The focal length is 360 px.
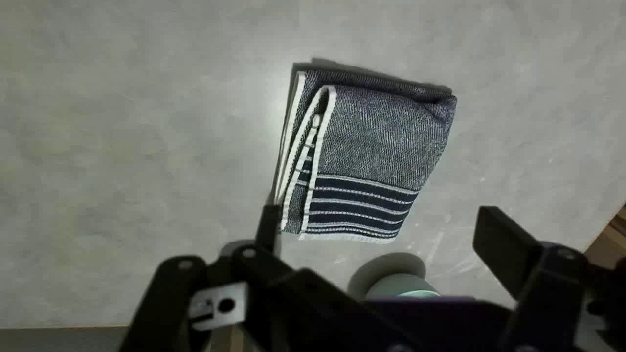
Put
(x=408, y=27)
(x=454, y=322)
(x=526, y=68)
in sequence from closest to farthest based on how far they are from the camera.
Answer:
(x=454, y=322) → (x=408, y=27) → (x=526, y=68)

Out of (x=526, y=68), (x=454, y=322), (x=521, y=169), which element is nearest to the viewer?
(x=454, y=322)

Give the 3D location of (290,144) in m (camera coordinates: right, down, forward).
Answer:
(-0.030, -0.042, 0.463)

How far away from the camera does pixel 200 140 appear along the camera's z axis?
1.522 feet

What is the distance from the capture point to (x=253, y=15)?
39.4 centimetres

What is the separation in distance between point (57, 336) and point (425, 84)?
0.703 m

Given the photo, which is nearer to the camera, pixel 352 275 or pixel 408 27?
pixel 408 27

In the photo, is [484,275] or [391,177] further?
[484,275]

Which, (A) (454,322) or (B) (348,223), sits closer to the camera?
(A) (454,322)

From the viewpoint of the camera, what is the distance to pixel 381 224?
548 millimetres

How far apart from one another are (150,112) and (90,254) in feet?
0.834

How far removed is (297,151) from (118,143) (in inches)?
8.73

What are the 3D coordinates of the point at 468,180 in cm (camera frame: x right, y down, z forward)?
(25.5, 0.5, 59.4)

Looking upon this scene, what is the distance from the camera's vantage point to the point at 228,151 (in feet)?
1.572

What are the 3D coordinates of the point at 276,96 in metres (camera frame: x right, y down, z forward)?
(-0.047, -0.102, 0.450)

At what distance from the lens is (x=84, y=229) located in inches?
19.85

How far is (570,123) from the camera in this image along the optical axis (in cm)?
57.2

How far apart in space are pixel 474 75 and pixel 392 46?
132 mm

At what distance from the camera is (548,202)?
66.5 centimetres

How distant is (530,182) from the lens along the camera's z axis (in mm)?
626

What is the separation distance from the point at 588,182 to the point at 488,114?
29.5cm

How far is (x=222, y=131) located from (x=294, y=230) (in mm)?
174

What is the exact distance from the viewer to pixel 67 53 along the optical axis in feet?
1.247
